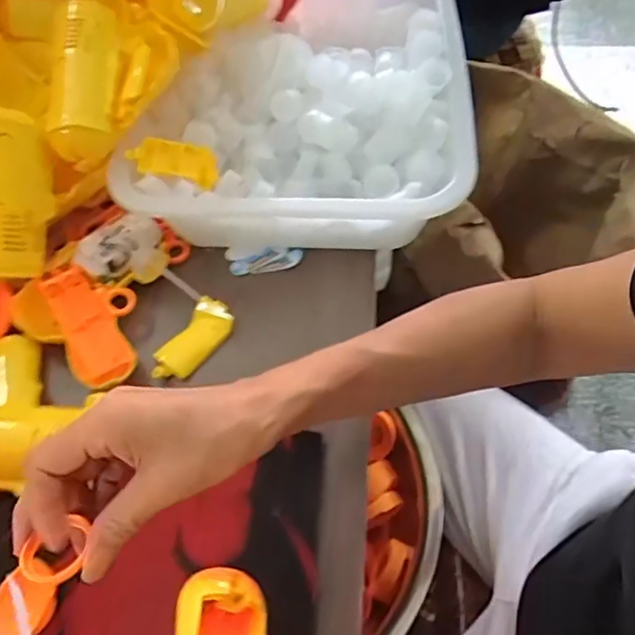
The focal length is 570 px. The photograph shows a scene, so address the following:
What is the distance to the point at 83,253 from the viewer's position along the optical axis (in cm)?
48.4

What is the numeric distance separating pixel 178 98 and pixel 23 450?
33.1 cm

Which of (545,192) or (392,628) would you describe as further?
(545,192)

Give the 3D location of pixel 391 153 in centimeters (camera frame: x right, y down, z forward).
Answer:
(6.5, -14.3, 49.5)

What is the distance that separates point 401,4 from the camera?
0.603 m

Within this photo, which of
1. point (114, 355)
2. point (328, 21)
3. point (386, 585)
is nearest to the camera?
point (114, 355)

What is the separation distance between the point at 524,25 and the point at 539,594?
0.972 metres

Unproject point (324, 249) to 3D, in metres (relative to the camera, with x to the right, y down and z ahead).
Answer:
(0.006, -0.061, 0.512)

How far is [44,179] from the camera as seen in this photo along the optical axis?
17.90 inches

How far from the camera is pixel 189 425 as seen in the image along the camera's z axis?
0.284 meters

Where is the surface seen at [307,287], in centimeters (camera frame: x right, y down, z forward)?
(-0.9, -2.7, 50.2)

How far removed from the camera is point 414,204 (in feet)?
1.402

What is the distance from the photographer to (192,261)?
1.677 ft

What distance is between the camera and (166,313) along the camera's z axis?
1.647ft

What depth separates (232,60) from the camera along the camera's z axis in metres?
0.536

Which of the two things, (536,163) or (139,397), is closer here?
(139,397)

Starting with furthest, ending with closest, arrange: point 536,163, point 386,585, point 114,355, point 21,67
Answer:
point 536,163, point 386,585, point 21,67, point 114,355

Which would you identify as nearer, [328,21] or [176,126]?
[176,126]

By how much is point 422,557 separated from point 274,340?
26.2 cm

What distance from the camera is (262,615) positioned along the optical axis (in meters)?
0.280

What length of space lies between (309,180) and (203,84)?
0.137m

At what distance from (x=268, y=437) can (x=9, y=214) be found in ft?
0.960

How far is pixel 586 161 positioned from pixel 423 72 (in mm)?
345
